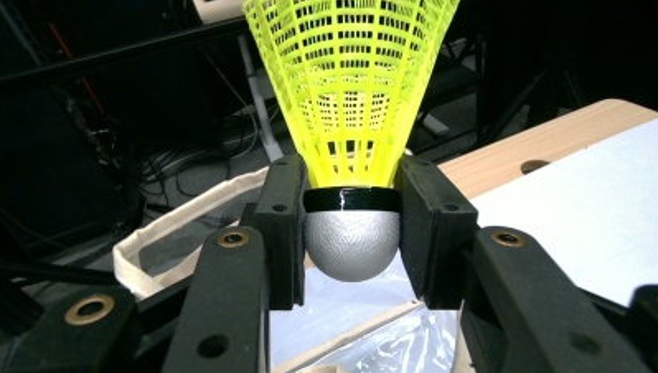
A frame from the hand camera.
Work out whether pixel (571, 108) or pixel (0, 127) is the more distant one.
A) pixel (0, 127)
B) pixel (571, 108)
B) pixel (571, 108)
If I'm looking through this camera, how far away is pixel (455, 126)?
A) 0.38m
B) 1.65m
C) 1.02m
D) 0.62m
B) 1.65m
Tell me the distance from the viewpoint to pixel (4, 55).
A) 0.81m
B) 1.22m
B) 1.22m
